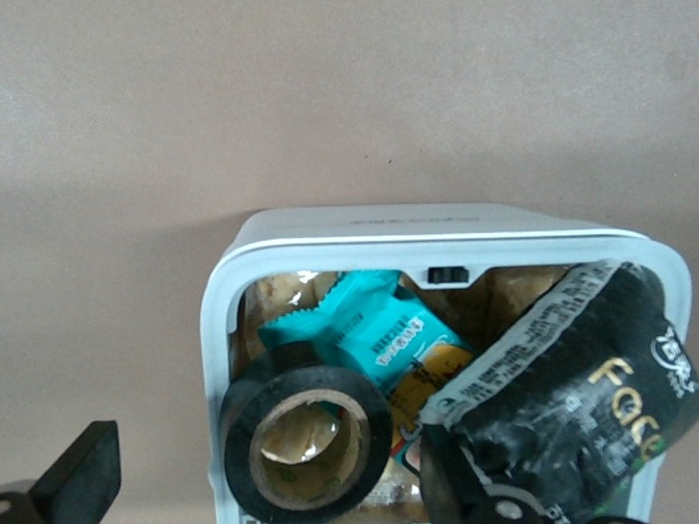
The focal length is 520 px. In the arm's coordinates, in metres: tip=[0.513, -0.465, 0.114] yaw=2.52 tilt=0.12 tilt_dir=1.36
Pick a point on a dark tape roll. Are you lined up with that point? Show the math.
Dark tape roll: pixel (306, 494)
Spot straight below the gripper: (271, 456)
Offset right in the picture ≈ 0.011 m
Offset up in the picture ≈ -0.009 m
Picture right, in the arm's axes = (cos(yaw), sin(yaw)) = (cos(2.52), sin(2.52)) = (-0.813, 0.582)
Picture up, in the arm's axes = (-sin(yaw), cos(yaw)) = (-0.582, -0.813)
Move = offset right × picture right + offset up × picture up = 0.011 × (-0.813, 0.582) + (-0.009) × (-0.582, -0.813) = (-0.004, 0.014) m
Target = tip + move = (0.513, -0.465) + (-0.004, 0.014) = (0.509, -0.451) m
Length of the move = √((-0.004)² + 0.014²) = 0.015 m
Lined up (within 0.02 m)? 0.015 < 0.02, so yes
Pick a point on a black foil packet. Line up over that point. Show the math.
Black foil packet: pixel (588, 388)
Spot straight below the gripper: (271, 456)
Offset right in the picture ≈ 0.089 m
Offset up in the picture ≈ 0.030 m
Picture right, in the arm's axes = (cos(yaw), sin(yaw)) = (cos(2.52), sin(2.52)) = (-0.813, 0.582)
Picture up, in the arm's axes = (-sin(yaw), cos(yaw)) = (-0.582, -0.813)
Move = offset right × picture right + offset up × picture up = 0.089 × (-0.813, 0.582) + 0.030 × (-0.582, -0.813) = (-0.090, 0.027) m
Target = tip + move = (0.513, -0.465) + (-0.090, 0.027) = (0.423, -0.438) m
Length of the move = √((-0.090)² + 0.027²) = 0.094 m
Lined up already (within 0.02 m)? 0.094 ≥ 0.02, so no
